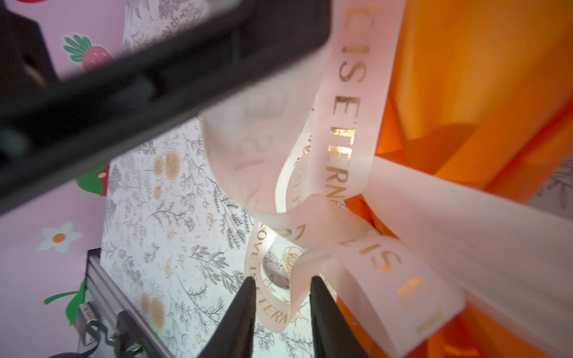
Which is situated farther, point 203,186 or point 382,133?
point 203,186

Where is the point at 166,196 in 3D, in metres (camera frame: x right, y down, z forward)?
(-0.168, 0.031, 0.291)

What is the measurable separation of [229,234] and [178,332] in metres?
0.161

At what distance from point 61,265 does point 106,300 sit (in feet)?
0.477

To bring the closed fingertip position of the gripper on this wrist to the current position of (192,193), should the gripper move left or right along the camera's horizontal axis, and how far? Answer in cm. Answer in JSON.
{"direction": "left", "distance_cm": 11.6}

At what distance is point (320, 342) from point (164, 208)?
0.286 meters

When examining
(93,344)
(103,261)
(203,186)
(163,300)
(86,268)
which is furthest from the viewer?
(86,268)

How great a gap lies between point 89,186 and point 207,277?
0.418m

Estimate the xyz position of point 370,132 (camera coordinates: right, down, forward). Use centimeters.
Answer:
(3.2, -1.4, 7.3)

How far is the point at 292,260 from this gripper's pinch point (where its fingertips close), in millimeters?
82

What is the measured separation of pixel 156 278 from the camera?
29.8cm

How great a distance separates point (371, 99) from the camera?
0.071 metres

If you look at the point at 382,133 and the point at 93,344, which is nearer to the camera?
the point at 382,133

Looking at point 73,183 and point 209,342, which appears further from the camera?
point 73,183

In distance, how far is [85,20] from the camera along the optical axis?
41.1 centimetres

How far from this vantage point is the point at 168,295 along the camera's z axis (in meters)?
0.279

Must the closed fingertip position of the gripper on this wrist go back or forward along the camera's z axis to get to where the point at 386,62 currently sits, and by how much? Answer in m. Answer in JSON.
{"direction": "back", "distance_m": 0.027}

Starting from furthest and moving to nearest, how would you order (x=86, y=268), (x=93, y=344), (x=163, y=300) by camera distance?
(x=86, y=268) > (x=93, y=344) > (x=163, y=300)

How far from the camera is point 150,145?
0.325m

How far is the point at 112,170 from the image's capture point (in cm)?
41.2

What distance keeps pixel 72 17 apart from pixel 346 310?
2.107ft

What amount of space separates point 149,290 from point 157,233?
0.085 metres

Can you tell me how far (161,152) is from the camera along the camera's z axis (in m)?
0.306

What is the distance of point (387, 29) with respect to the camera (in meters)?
0.065

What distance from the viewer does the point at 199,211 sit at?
24.8 cm

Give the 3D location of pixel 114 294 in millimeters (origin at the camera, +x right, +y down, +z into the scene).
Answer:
(-319, 213, 380)

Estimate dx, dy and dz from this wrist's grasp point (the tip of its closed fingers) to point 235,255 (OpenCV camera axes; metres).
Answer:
(-0.049, 0.029, 0.116)
